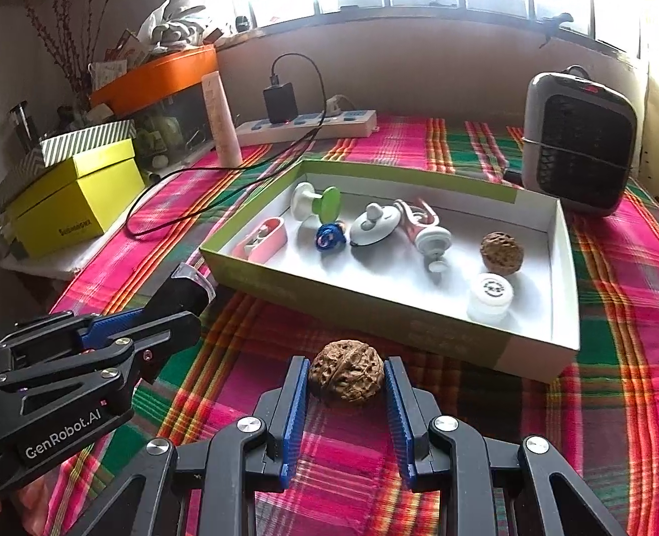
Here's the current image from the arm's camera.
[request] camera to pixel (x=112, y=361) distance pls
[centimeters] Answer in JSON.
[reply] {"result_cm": 9.4}
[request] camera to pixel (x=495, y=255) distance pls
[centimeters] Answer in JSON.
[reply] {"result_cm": 18.0}
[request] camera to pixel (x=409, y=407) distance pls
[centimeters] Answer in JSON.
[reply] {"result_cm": 8.2}
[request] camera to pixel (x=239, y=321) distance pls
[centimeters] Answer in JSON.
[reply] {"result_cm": 20.0}
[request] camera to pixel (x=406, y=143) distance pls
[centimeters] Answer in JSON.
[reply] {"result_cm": 39.6}
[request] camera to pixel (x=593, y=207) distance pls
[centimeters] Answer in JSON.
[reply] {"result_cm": 21.2}
